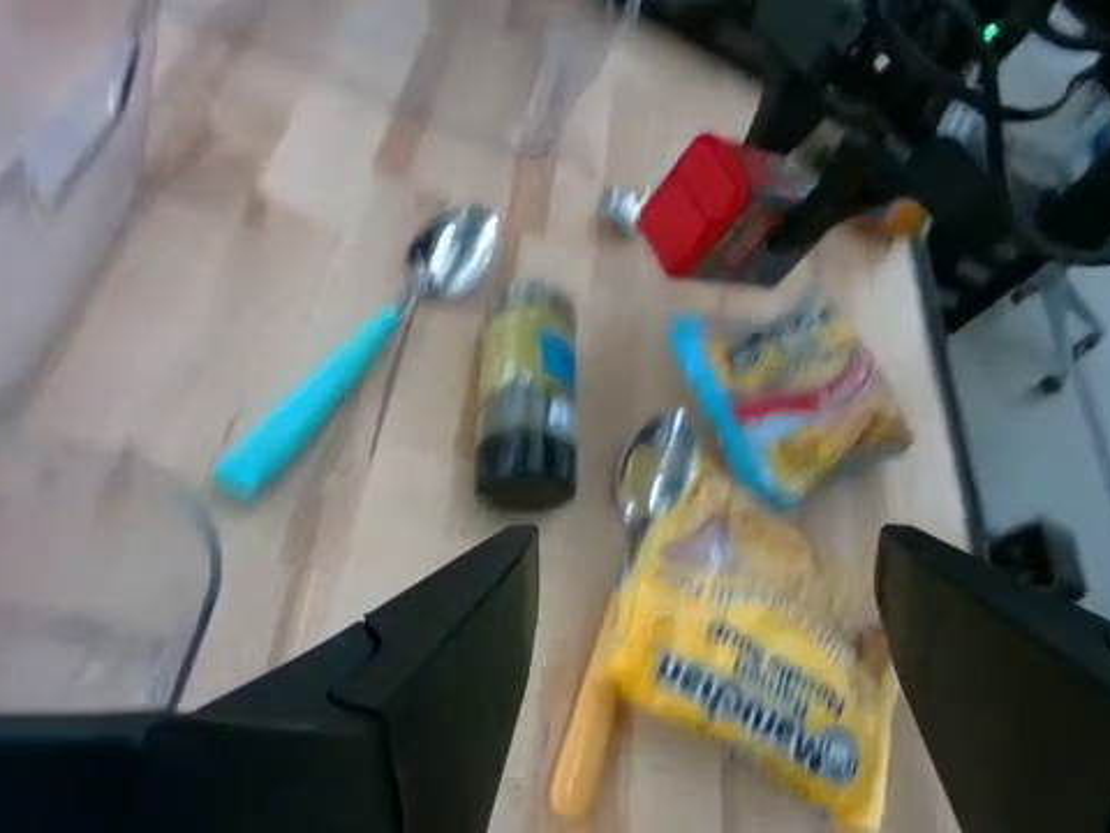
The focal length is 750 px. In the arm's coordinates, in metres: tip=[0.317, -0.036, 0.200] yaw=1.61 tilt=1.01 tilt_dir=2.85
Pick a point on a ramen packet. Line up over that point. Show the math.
Ramen packet: at (745, 649)
Going straight down, the gripper lands at: (408, 767)
Gap right in the image ≈ 0.125 m
Gap up in the image ≈ 0.051 m
Image right, in the arm's axes = (cos(yaw), sin(yaw)) = (cos(1.61), sin(1.61)) = (-0.039, 0.999)
Image up, in the arm's axes = (-sin(yaw), cos(yaw)) = (-0.999, -0.039)
Move = gap right × image right + gap up × image up = 0.125 × (-0.039, 0.999) + 0.051 × (-0.999, -0.039) = (-0.056, 0.123) m
Goal = tip + move = (0.317, -0.036) + (-0.056, 0.123) = (0.261, 0.087) m
Length of the move = √((-0.056)² + 0.123²) = 0.135 m
Lined up already (within 0.02 m)? 0.135 ≥ 0.02, so no
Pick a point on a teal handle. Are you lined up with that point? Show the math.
Teal handle: at (267, 450)
Going straight down, the gripper lands at: (408, 767)
Gap right in the image ≈ -0.076 m
Gap up in the image ≈ 0.106 m
Image right, in the arm's axes = (cos(yaw), sin(yaw)) = (cos(1.61), sin(1.61)) = (-0.039, 0.999)
Image up, in the arm's axes = (-sin(yaw), cos(yaw)) = (-0.999, -0.039)
Move = gap right × image right + gap up × image up = -0.076 × (-0.039, 0.999) + 0.106 × (-0.999, -0.039) = (-0.103, -0.080) m
Goal = tip + move = (0.317, -0.036) + (-0.103, -0.080) = (0.214, -0.116) m
Length of the move = √((-0.103)² + (-0.080)²) = 0.130 m
Lined up (within 0.02 m)? 0.130 ≥ 0.02, so no
